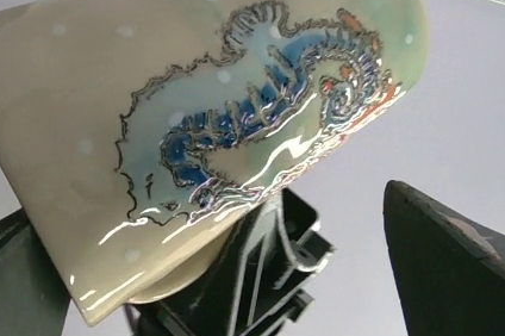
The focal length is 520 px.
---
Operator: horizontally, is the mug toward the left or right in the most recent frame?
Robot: left
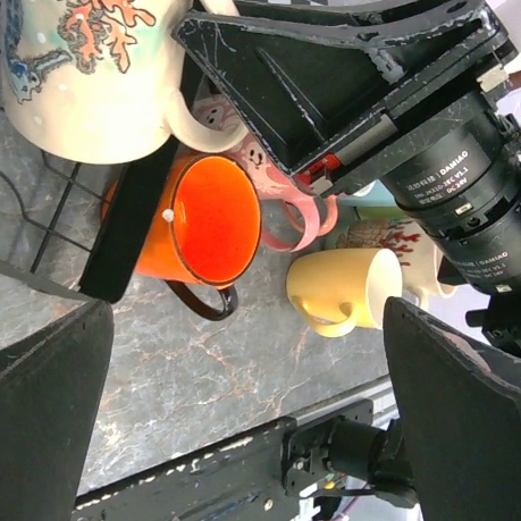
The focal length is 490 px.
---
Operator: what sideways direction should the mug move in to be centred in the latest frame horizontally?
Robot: left
